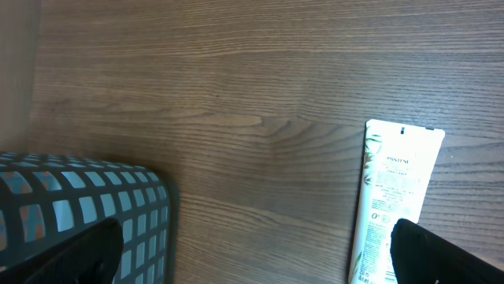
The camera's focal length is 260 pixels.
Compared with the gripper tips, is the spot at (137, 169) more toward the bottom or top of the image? Top.
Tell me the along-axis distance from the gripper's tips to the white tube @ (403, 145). Approximately 17.9 cm.
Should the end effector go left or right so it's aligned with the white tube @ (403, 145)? Right.
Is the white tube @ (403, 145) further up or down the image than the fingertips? Up.
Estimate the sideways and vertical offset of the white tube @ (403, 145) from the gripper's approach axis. Right 16.6 cm / down 5.3 cm.
